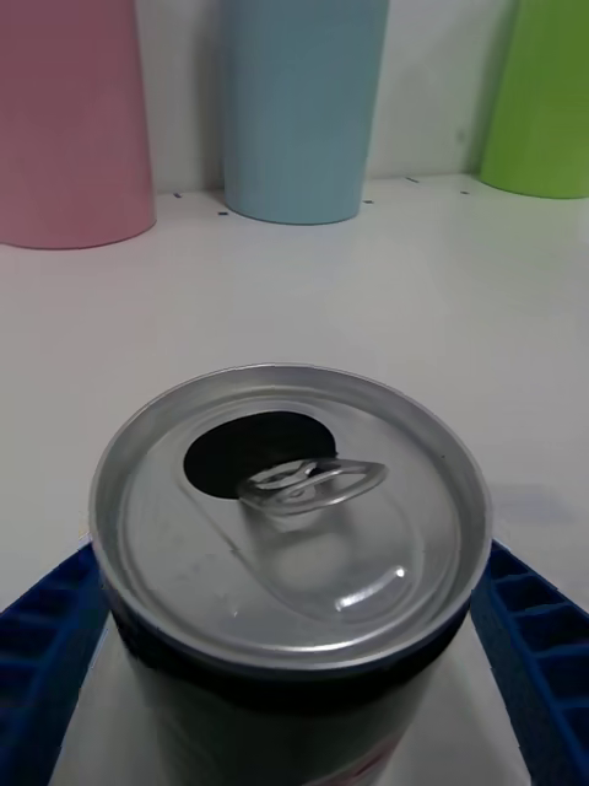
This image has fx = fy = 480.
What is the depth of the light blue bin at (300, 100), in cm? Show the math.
Real span ≈ 14.2 cm
Edge pixels: (223, 112), (372, 112)
Span in the image = 372 - 223 = 149 px
Depth = focal length * real span / span in the image = 480 * 14.2 / 149 = 45.7 cm
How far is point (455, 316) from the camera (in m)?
0.332
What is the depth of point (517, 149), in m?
0.619
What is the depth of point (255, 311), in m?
0.328
